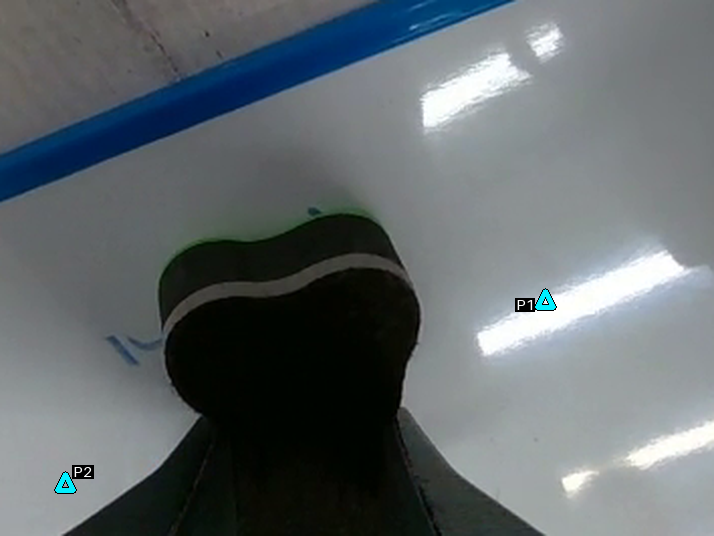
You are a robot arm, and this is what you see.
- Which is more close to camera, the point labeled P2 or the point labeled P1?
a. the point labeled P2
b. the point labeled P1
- b
